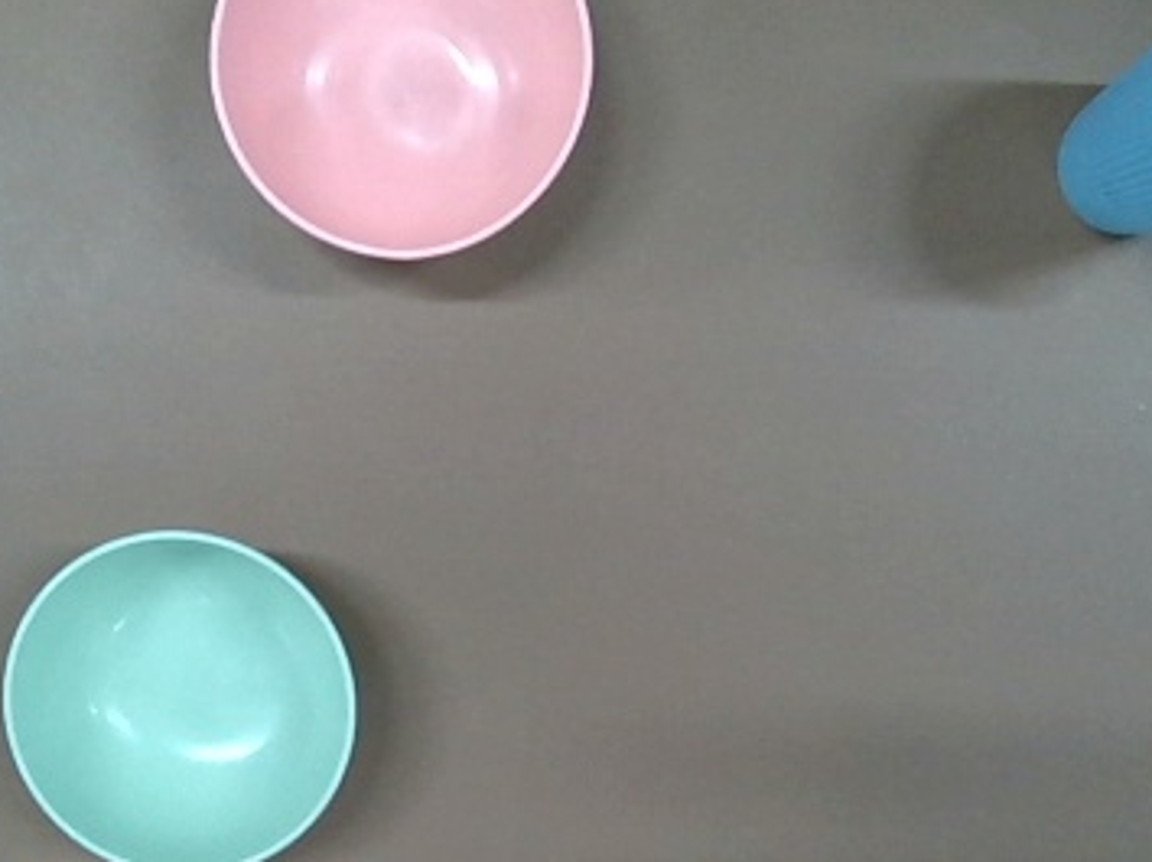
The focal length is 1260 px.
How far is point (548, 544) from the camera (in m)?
0.520
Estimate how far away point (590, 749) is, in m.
0.533
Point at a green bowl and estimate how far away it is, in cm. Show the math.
Position in the image: (177, 694)
Edge pixels: (4, 704), (353, 704)
Size in pixels = 353 − 4 = 349 px
Real size ≈ 13.4 cm
Depth = focal length × real size / size in pixels = 1260 × 13.4 / 349 = 48.4 cm
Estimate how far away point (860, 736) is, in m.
0.528
